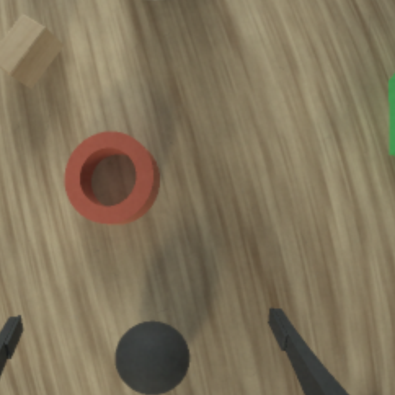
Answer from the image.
Compute the norm of the vector from the point at (100, 297) to the ball at (152, 358). Measure in mm. Answer: Approximately 60 mm
ok so the block at (26, 51) and the ball at (152, 358), which one is further away from the camera in this shot Answer: The block
The point at (343, 162) closer than 470 mm to the lens? Answer yes or no. Answer: Yes
How far would I have to move to get from the point at (271, 389) to the block at (26, 51) in a straight line? Measure in mm. Answer: Approximately 240 mm
If you stretched a string from the point at (237, 249) straight to the point at (386, 121), how long would it be? Measure in mm. Answer: Approximately 114 mm
